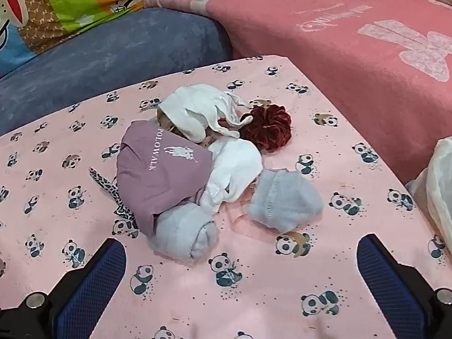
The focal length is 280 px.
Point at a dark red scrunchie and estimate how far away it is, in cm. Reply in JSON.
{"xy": [270, 130], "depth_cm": 33.5}
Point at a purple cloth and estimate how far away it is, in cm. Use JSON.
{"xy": [162, 168], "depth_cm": 27.7}
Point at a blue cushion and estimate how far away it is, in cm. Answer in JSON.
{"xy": [144, 45], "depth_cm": 66.6}
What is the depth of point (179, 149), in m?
0.296
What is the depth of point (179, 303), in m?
0.232
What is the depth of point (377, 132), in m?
0.491
